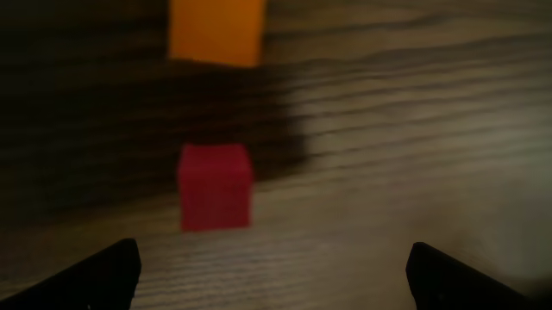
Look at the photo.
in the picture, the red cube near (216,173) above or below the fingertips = above
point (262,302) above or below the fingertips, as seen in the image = below
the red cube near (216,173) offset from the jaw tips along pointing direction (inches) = 0.5
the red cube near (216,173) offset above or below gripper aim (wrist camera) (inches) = up: 1.0
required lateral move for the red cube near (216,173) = left
